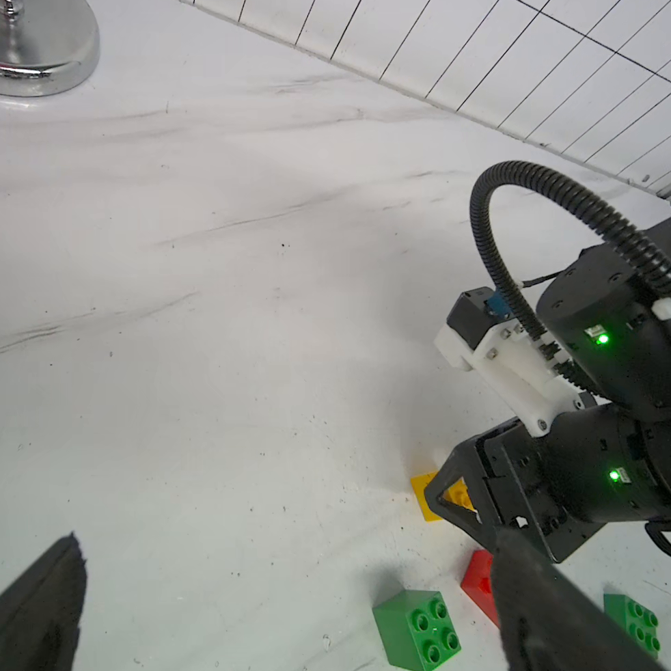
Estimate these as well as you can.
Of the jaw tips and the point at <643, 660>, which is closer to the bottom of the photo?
the point at <643, 660>

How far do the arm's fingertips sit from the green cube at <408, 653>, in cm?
26.8

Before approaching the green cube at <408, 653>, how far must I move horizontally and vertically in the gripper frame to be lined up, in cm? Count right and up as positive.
[8.7, -23.3]

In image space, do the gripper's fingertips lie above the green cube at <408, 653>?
yes

